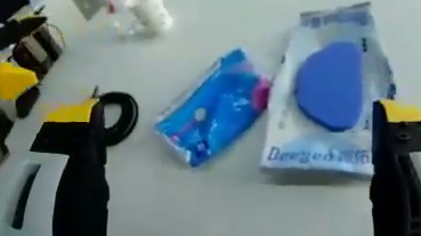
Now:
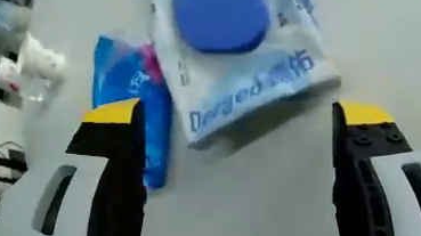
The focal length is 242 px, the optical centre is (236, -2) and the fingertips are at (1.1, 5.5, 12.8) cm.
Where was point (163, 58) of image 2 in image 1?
[274, 100]
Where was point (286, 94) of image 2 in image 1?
[346, 170]
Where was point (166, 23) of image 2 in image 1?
[288, 77]
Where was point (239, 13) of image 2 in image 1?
[341, 103]
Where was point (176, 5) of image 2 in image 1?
[302, 69]
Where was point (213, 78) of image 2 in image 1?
[301, 134]
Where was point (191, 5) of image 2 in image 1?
[312, 76]
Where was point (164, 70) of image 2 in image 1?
[270, 108]
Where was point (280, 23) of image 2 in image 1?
[363, 126]
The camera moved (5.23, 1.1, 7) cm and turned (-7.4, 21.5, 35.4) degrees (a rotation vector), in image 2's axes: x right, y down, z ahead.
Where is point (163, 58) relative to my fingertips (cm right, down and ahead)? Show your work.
Same point in image 1: (274, 100)
Lens distortion: too large to triangulate
Depth ≈ 17.9 cm
Right of the camera ≈ -5.7 cm
Down from the camera ≈ 4.7 cm
Offset = (right, down, depth) - fingertips = (-5.7, 4.7, 17.9) - (1.1, 5.5, 12.8) = (-6.8, -0.8, 5.1) cm
Between the fingers? no
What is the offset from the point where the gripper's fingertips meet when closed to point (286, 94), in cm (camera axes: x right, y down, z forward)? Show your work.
Same point in image 1: (346, 170)
Lens distortion: too large to triangulate
Depth ≈ 11.5 cm
Right of the camera ≈ 2.6 cm
Down from the camera ≈ 4.9 cm
Offset = (right, down, depth) - fingertips = (2.6, 4.9, 11.5) - (1.1, 5.5, 12.8) = (1.5, -0.6, -1.3) cm
Between the fingers? yes
